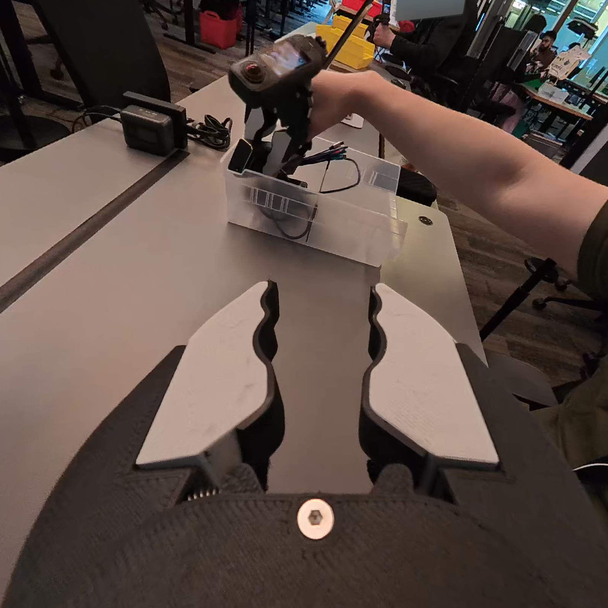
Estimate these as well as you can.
The spot at column 79, row 11 has a depth from the camera of 713 mm.
The hub at column 242, row 155 has a depth from the camera of 445 mm.
The grey table at column 119, row 257 has a depth from the camera of 411 mm.
The dark power adapter at column 146, row 132 has a depth from the camera of 567 mm.
The spot at column 419, row 477 has a depth from the camera of 63 mm.
The spot at column 407, row 599 has a depth from the camera of 40 mm.
The spot at column 524, row 8 appears at a camera distance of 4637 mm.
